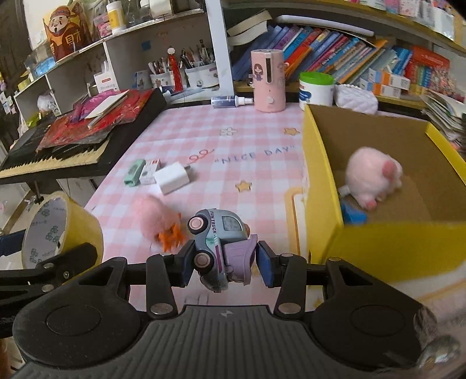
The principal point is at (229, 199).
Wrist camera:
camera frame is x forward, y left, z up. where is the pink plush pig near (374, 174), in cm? [23.2, -19.4, 2.5]
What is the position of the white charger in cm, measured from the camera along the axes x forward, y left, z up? [33.9, 8.6, 2.4]
